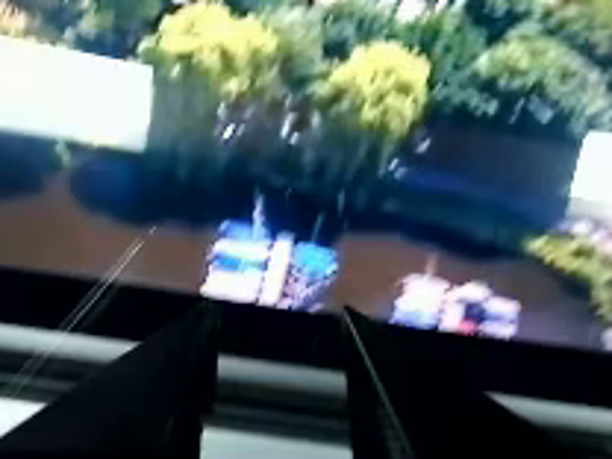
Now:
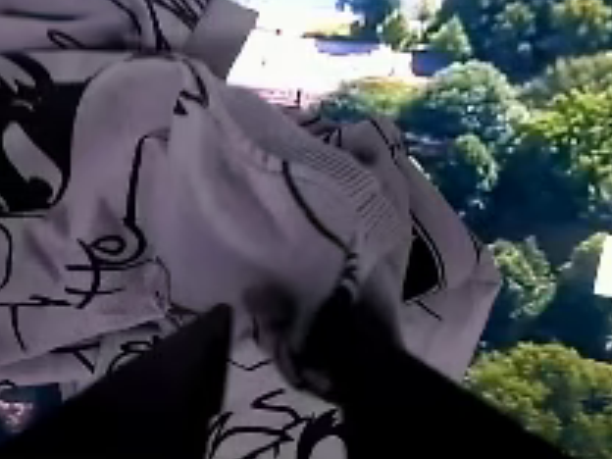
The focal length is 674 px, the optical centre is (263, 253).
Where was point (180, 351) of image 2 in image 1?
on the gripper
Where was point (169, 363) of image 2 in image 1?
on the gripper
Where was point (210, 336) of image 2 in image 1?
on the gripper
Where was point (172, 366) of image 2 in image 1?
on the gripper
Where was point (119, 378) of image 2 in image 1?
on the gripper
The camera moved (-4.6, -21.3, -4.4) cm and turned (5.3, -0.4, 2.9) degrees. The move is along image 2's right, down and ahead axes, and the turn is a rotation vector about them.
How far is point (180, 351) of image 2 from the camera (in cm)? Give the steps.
Same point in image 1: it moves with the camera, so can't triangulate
Depth by eye ~ 13.3 cm
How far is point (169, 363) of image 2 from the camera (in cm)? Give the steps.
Same point in image 1: it moves with the camera, so can't triangulate
Depth by eye ~ 12.6 cm
